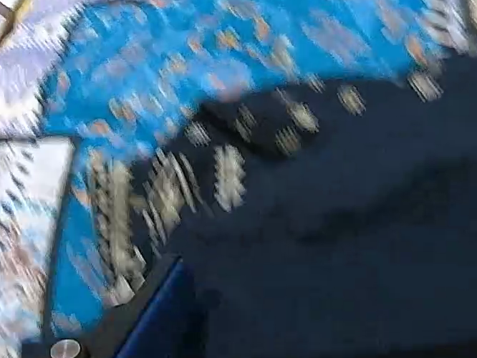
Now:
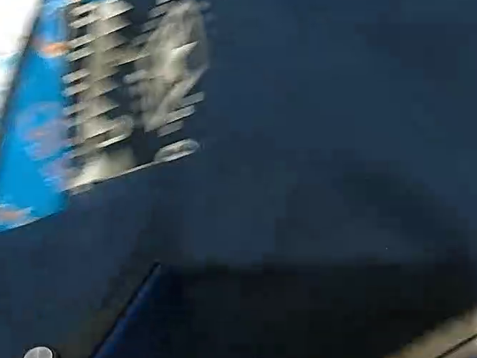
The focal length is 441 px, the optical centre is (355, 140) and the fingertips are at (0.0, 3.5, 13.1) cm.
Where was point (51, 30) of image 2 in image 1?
[82, 182]
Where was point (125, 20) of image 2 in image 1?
[135, 171]
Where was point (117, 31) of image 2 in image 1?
[131, 180]
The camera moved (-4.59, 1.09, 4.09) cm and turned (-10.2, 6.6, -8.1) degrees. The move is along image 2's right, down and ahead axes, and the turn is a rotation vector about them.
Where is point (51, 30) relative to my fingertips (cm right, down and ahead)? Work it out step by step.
In image 1: (82, 182)
Lens distortion: too large to triangulate
Depth ≈ 14.6 cm
Right of the camera ≈ -12.5 cm
Down from the camera ≈ -4.5 cm
From the fingertips = (right, down, depth) - fingertips = (-12.5, -4.5, 14.6) - (0.0, 3.5, 13.1) = (-12.5, -8.0, 1.5) cm
Would closing now pinch that exact spot? no
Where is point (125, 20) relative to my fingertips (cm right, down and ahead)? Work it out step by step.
In image 1: (135, 171)
Lens distortion: noticeable, but triangulation still works here
With the camera's turn undone = (135, 171) rotated by (10.2, -6.6, 8.1) degrees = (68, 54)
Shift in x = 68 - 125 = -57 px
Pixels from centre = 68 - 355 = -287 px
Depth = (focal length × move right - pixels from centre × move ahead) / shift = (441 × (-4.59) - (-287) × 4.09) / (-57) = (-2024.19 - (-1173.83)) / (-57) = -850.36 / (-57) = 14.9 cm
Right of the camera ≈ -8.9 cm
Down from the camera ≈ -4.6 cm
From the fingertips = (right, down, depth) - fingertips = (-8.9, -4.6, 14.9) - (0.0, 3.5, 13.1) = (-8.9, -8.1, 1.8) cm
Would closing now pinch that exact spot? no
